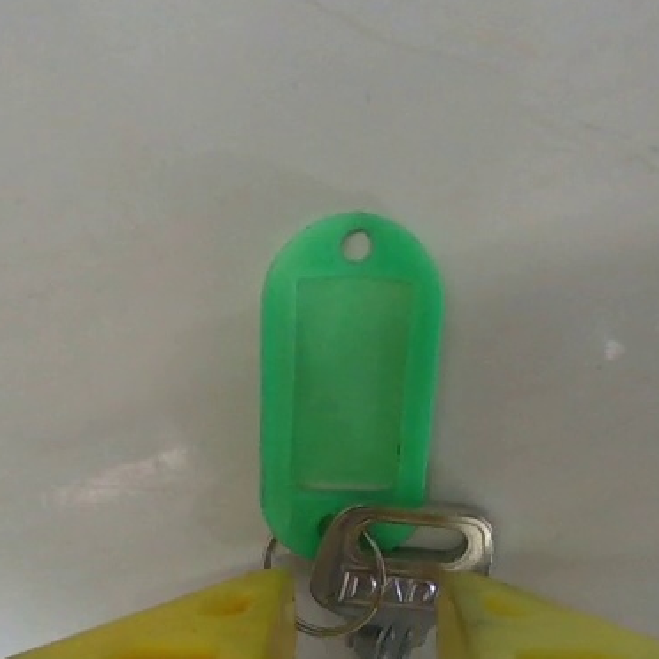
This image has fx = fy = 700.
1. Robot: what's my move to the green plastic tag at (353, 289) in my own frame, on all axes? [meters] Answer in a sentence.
Move 0.002 m to the left, 0.042 m up and 0.009 m forward.
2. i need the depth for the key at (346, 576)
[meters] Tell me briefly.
0.097 m, roughly.
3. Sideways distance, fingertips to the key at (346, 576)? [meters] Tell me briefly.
0.003 m to the left.
